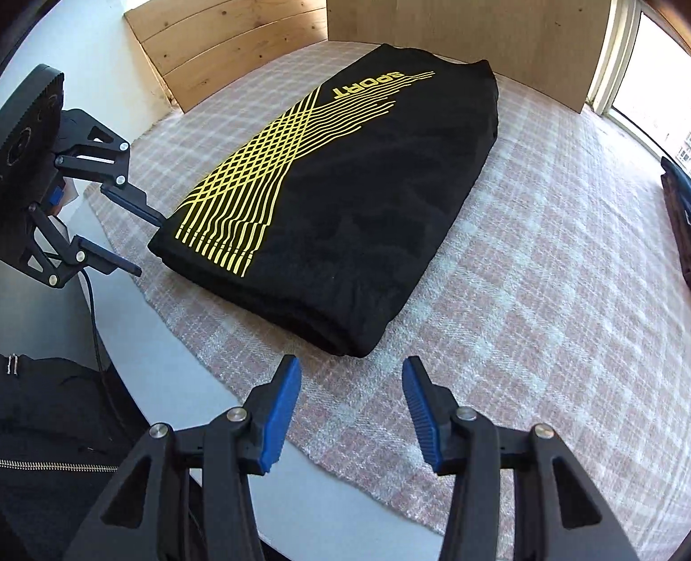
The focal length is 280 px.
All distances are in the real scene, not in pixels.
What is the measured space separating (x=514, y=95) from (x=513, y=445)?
493mm

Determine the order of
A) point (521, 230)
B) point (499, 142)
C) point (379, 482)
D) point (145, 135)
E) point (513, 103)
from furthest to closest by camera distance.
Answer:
point (145, 135) → point (513, 103) → point (499, 142) → point (521, 230) → point (379, 482)

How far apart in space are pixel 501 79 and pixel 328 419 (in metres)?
0.570

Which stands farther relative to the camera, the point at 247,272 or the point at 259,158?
the point at 259,158

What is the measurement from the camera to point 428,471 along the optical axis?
137 millimetres

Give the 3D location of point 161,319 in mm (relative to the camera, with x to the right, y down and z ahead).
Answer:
(-162, 32, 203)

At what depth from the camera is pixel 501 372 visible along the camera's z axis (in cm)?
15.8

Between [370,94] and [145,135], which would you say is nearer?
[370,94]

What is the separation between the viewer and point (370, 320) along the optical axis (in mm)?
157

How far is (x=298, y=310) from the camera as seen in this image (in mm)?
163

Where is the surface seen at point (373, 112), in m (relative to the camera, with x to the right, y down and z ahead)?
(0.029, -0.178, 0.252)

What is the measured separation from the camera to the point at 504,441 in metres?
0.064

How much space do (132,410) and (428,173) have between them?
31.5 centimetres

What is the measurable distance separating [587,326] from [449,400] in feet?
0.589

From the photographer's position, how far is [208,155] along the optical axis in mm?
297

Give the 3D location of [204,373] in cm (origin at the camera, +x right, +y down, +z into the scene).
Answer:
(-10.5, 6.8, 17.9)

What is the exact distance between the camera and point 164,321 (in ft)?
0.661

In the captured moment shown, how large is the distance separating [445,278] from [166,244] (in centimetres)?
21.7

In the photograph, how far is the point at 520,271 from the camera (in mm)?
188

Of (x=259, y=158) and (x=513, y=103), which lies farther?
(x=513, y=103)

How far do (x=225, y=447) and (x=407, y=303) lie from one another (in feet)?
0.495

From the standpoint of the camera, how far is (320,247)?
0.595ft

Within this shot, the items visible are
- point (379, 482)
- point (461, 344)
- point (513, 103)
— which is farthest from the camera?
point (513, 103)
